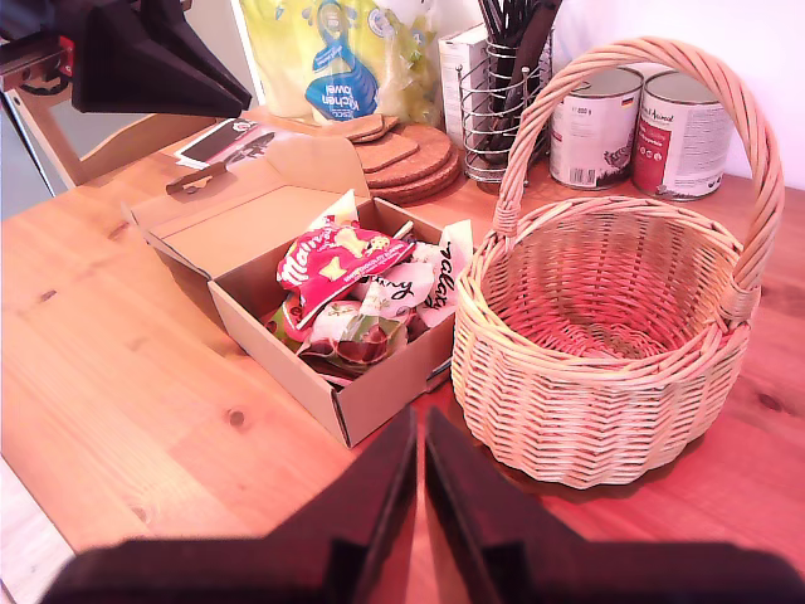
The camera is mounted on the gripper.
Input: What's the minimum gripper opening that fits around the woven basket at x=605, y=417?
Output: Approx. 6.5 inches
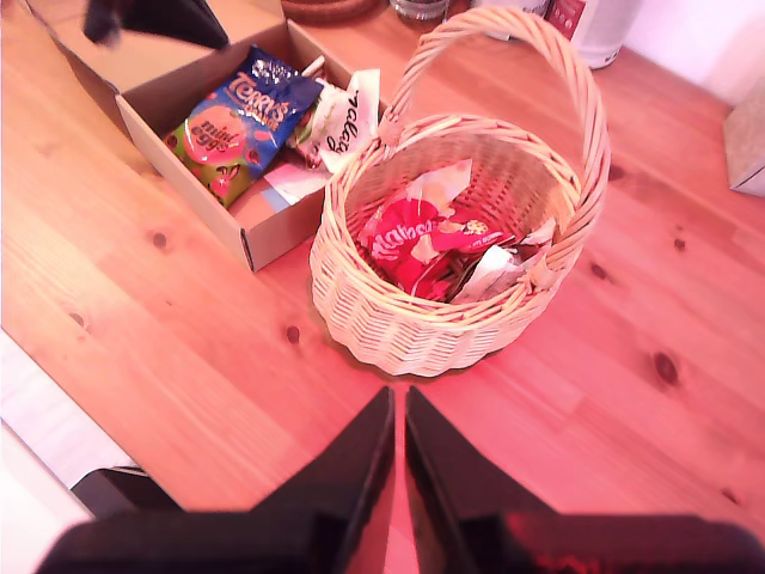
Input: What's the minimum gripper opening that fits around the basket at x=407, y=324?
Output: Approx. 9.2 inches
